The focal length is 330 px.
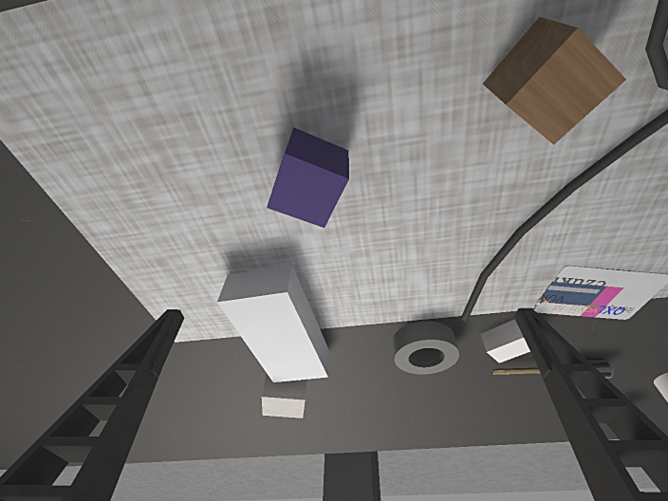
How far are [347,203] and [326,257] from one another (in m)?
0.049

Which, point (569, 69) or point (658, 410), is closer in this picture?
point (569, 69)

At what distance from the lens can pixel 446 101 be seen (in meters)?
0.171

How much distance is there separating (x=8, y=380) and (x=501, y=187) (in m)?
0.540

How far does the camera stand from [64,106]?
179mm

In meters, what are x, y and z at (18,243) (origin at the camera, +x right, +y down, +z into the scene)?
(-0.230, -0.005, 0.244)

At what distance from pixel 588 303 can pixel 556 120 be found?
193mm

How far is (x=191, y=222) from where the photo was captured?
0.227 m

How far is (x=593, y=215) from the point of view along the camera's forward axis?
21.5 cm

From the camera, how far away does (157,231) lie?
23.3cm

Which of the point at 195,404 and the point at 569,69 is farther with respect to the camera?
the point at 195,404

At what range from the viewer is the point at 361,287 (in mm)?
264

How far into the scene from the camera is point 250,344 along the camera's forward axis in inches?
10.74

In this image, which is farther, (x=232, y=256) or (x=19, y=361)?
(x=19, y=361)

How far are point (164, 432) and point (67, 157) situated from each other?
422mm

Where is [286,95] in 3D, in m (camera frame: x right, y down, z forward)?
(-0.025, -0.080, 0.172)

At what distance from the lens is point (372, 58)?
0.524ft

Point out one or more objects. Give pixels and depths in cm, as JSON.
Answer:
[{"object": "card", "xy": [600, 292], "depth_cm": 26.0}, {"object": "block", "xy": [309, 178], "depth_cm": 16.6}]
